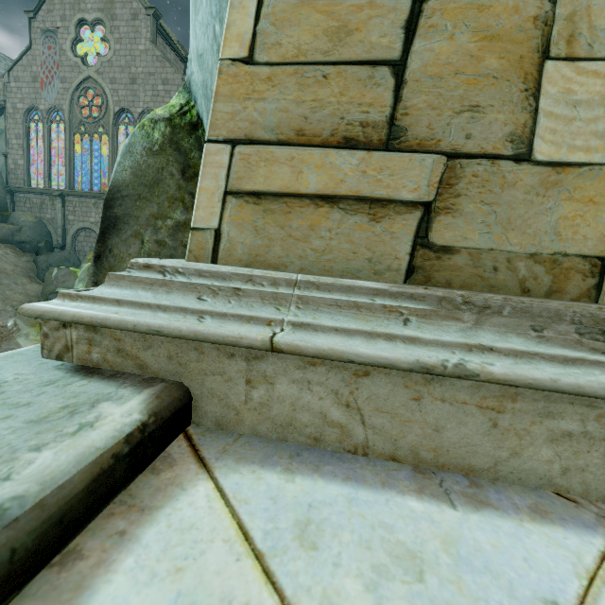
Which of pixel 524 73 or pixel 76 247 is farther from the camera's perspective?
pixel 76 247

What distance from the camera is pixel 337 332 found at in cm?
88

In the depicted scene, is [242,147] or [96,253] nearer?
[242,147]

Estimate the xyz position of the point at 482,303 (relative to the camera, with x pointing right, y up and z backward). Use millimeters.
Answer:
(563, -4, -946)

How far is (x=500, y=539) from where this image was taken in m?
0.65

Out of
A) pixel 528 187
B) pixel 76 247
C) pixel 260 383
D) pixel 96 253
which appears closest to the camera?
pixel 260 383

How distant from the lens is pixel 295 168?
116cm

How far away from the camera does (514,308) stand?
933 mm

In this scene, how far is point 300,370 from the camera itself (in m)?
0.88

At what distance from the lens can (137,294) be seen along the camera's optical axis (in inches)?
41.5

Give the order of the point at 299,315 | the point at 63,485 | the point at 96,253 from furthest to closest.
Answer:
the point at 96,253, the point at 299,315, the point at 63,485

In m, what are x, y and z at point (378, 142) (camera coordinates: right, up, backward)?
(0.28, 0.59, -1.11)

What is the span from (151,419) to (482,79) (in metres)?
1.49

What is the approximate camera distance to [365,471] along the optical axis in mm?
823

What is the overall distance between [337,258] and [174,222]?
50.4 inches

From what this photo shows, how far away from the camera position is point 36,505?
0.49 meters

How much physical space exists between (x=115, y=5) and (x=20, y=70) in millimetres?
10325

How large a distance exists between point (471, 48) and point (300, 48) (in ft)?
1.98

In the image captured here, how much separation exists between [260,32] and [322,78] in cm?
31

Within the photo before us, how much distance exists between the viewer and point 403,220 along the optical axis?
1103mm

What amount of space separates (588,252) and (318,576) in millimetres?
1234

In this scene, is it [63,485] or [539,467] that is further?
[539,467]

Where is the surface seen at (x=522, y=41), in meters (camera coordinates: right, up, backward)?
(0.74, 0.88, -1.02)
